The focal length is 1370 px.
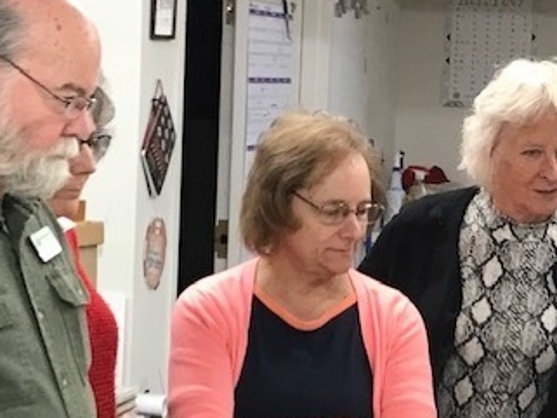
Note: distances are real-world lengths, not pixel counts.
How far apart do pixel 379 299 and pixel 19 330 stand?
71 cm

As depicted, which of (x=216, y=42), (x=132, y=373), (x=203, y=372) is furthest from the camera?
(x=216, y=42)

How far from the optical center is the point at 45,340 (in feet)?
4.83

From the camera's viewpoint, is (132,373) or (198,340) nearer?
(198,340)

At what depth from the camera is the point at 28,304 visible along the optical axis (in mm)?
1468

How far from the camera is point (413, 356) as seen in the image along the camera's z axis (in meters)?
1.97

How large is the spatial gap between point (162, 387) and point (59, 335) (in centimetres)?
194

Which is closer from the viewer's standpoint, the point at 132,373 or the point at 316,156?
the point at 316,156

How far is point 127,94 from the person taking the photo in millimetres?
3126

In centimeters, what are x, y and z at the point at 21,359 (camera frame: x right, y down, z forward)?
(-27, 16, 143)

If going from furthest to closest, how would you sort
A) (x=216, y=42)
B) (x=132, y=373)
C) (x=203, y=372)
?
(x=216, y=42) → (x=132, y=373) → (x=203, y=372)

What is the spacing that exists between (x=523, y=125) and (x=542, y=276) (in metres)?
0.24

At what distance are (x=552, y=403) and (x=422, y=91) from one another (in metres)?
3.52

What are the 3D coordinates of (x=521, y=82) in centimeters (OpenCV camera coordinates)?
(39, -21, 220)

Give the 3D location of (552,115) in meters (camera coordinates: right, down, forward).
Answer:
(0.44, -0.15, 2.17)

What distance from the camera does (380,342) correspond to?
1.97 meters

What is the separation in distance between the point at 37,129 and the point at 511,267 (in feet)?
3.20

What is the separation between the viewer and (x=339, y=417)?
6.35 feet

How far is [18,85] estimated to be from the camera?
4.65 ft

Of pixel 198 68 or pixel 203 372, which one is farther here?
pixel 198 68

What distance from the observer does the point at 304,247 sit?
1971mm

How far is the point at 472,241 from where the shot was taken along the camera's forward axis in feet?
7.18

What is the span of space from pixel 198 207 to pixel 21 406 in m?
2.84
